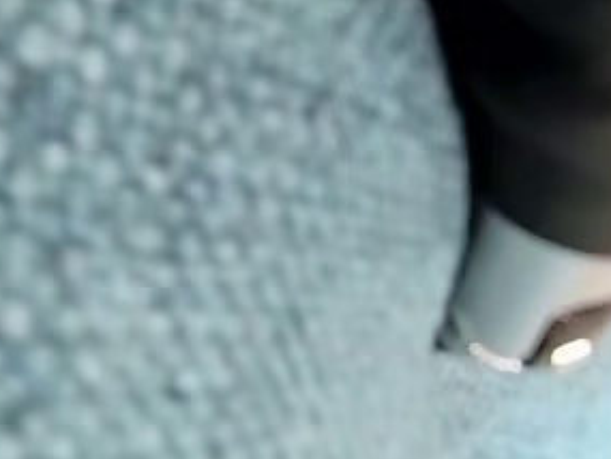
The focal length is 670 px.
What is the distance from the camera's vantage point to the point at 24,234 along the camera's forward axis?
42 mm

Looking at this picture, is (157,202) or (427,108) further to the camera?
(427,108)

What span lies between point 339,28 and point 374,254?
0.02 meters

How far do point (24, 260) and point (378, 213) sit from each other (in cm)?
3.7

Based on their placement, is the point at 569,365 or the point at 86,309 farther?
the point at 569,365

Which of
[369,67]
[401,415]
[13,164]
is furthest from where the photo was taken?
[401,415]

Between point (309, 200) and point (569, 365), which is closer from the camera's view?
point (309, 200)

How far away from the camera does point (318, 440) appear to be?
69 millimetres

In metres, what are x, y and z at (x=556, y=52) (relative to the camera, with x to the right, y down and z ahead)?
(0.023, -0.016, 0.059)

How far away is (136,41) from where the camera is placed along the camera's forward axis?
1.85 inches

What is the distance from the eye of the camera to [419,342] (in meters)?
0.09

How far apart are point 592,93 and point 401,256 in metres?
0.03

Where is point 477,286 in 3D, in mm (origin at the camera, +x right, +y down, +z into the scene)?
(23, 8, 90)

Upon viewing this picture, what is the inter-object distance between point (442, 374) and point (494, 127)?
4.0 centimetres

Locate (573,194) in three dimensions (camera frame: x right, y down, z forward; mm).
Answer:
(29, -4, 71)

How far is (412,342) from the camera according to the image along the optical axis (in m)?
0.08

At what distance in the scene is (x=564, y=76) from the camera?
60 mm

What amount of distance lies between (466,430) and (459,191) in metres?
0.04

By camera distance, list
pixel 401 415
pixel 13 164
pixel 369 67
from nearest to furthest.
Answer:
pixel 13 164
pixel 369 67
pixel 401 415

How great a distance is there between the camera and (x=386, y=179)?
70mm

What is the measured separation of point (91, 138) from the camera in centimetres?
4.5

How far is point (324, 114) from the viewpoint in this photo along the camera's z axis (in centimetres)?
6.1
